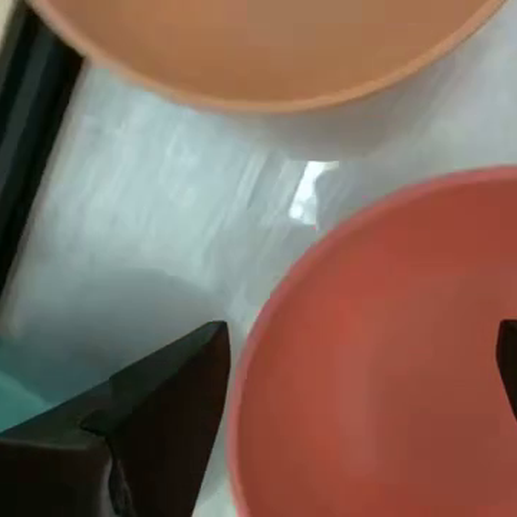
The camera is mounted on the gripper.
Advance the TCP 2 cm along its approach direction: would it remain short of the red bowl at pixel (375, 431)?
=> yes
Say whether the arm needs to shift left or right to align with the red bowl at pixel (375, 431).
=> right
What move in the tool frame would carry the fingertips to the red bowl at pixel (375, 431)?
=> right: 1.1 cm, down: 6.7 cm and forward: 4.9 cm
